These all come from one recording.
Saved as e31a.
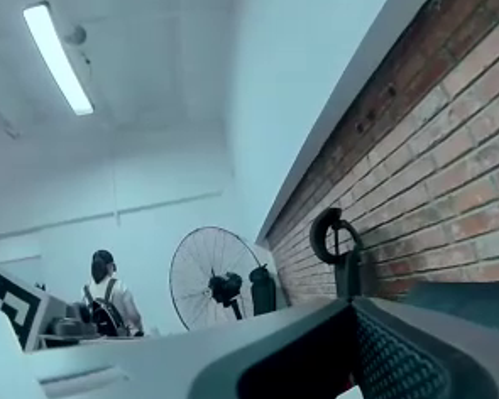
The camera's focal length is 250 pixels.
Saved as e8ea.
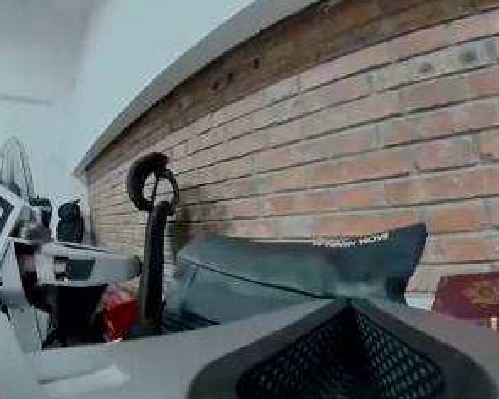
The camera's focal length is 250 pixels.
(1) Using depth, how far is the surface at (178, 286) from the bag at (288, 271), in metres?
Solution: The vector from the surface at (178, 286) to the bag at (288, 271) has a length of 0.16 m.
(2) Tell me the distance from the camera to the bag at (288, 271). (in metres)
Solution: Looking through the camera, the bag at (288, 271) is about 0.22 m away.
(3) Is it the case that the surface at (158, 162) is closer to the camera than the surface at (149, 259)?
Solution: no
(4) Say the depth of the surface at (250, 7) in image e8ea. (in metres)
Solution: The range from the camera to the surface at (250, 7) in image e8ea is 0.52 m.
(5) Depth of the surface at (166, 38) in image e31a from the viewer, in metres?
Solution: The z-distance from the camera to the surface at (166, 38) in image e31a is 2.10 m.
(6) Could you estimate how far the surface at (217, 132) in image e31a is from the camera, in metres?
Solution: The surface at (217, 132) in image e31a has a depth from the camera of 3.29 m.
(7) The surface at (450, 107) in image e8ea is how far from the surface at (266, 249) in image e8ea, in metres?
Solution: Straight-line distance, the surface at (266, 249) in image e8ea to the surface at (450, 107) in image e8ea: 0.39 m.
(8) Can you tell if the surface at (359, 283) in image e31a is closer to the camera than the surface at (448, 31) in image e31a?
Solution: no
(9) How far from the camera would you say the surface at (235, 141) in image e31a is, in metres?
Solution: The distance from the camera to the surface at (235, 141) in image e31a is 2.52 m.
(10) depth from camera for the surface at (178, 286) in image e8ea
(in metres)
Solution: The image puts the surface at (178, 286) in image e8ea at a depth of 0.32 m.
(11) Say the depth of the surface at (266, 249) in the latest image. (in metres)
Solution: The estimated depth of the surface at (266, 249) in the latest image from the camera is 0.27 m.
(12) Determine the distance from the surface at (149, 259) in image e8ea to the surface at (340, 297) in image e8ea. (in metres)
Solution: The surface at (340, 297) in image e8ea lies at a distance from the surface at (149, 259) in image e8ea of about 0.57 m.
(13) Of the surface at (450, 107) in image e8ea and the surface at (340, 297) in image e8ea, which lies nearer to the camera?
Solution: Of the surface at (340, 297) in image e8ea and the surface at (450, 107) in image e8ea, the one nearer the lens is the surface at (340, 297) in image e8ea.
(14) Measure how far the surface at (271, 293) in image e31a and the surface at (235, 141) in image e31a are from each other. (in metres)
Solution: Measured point to point, the surface at (271, 293) in image e31a and the surface at (235, 141) in image e31a are 1.50 m apart.
